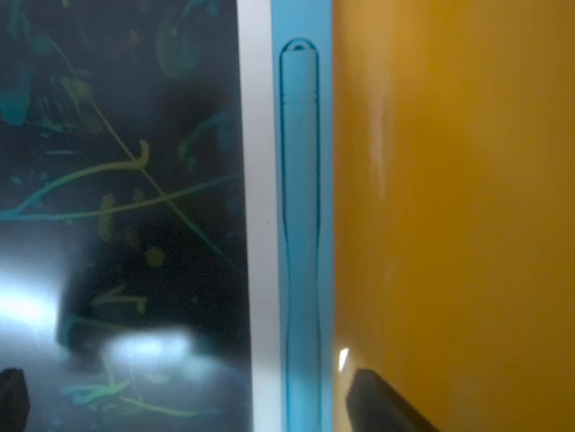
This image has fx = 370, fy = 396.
Pixel (30, 235) is at a depth of 89 millimetres.
The straight-line distance between pixel (315, 229) and pixel (359, 292) is 20 millimetres.
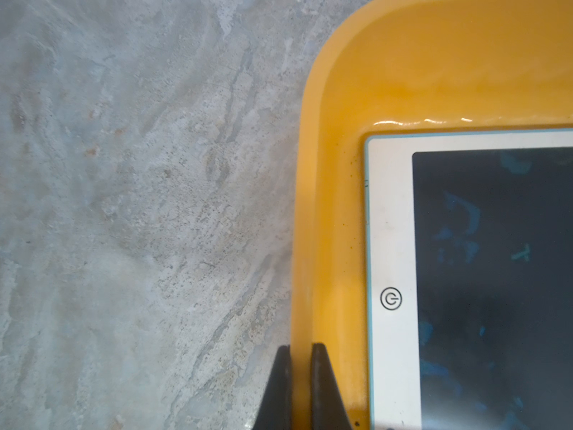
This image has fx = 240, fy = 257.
Pixel (201, 108) is at a depth of 181 millimetres.
The straight-line distance between pixel (243, 97) and pixel (437, 148) is 134 millimetres.
